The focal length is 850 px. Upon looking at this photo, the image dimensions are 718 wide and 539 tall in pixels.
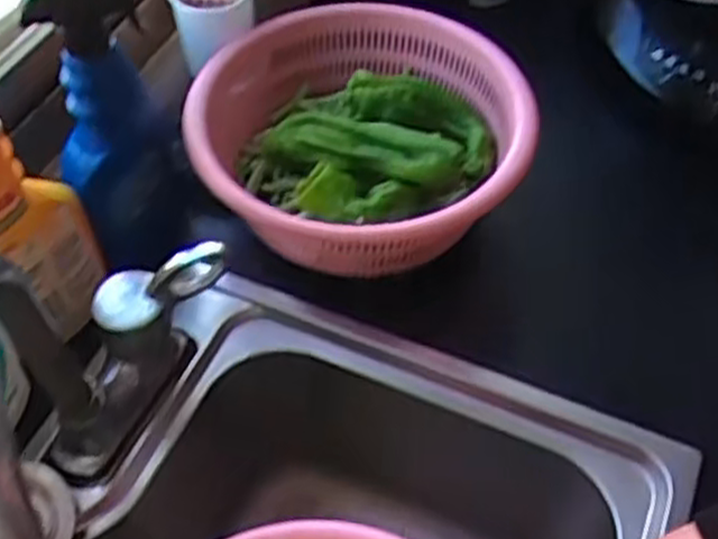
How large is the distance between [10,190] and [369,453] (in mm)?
352

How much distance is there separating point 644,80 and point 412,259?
0.287 meters

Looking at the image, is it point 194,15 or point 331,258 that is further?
point 194,15

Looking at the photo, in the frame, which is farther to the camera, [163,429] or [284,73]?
[284,73]

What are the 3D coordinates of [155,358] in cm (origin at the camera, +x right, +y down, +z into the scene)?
(-14.3, 6.3, 59.9)

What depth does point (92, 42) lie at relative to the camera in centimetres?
55.5

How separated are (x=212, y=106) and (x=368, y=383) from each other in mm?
295

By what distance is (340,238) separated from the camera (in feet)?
1.897

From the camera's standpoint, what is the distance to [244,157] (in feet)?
2.334

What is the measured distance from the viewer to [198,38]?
70.9 centimetres

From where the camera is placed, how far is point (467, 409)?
0.622m

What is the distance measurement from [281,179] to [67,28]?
201 millimetres

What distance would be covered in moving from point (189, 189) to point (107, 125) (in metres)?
0.110

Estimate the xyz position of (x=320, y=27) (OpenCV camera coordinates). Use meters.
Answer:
(-0.031, -0.192, 0.676)

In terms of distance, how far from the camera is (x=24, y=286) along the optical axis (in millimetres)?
436

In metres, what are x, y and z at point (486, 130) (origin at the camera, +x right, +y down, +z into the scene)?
(0.101, -0.110, 0.675)

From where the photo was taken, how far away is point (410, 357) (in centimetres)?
63.4

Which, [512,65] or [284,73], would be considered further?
[284,73]

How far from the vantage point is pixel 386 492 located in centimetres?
74.0

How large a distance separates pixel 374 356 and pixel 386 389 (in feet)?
0.092

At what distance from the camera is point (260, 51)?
0.696 meters
